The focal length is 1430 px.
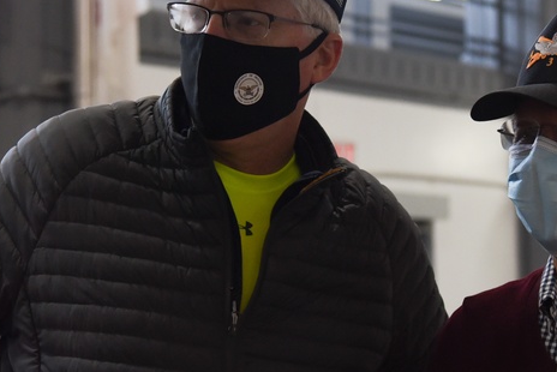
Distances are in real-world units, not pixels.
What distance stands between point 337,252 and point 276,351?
6.6 inches

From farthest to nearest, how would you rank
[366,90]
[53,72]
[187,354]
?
[366,90] > [53,72] > [187,354]

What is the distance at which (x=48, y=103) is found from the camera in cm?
638

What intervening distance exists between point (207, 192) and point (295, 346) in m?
0.23

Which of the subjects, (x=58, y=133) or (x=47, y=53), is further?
(x=47, y=53)

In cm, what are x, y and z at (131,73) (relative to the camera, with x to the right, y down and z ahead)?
(-57, -44, 564)

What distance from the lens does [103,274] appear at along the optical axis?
183 cm

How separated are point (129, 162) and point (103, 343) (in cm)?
24

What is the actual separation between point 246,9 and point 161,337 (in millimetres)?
451

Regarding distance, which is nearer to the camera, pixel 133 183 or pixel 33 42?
pixel 133 183

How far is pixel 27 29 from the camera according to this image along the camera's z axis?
6469mm

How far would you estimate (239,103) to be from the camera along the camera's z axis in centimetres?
189

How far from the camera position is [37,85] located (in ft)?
20.8

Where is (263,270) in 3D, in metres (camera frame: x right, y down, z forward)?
(-0.02, 0.11, 1.85)

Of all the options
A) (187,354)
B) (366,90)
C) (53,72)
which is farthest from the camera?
(366,90)

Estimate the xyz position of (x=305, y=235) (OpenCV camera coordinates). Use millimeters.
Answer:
(36, 66, 1907)

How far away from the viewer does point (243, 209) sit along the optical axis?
6.30ft

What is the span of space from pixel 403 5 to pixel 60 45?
593 cm

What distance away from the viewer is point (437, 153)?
329 inches

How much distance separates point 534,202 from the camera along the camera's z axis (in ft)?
5.89

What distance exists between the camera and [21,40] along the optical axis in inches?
253

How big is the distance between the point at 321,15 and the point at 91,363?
56 centimetres

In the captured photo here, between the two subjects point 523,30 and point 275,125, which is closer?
point 275,125
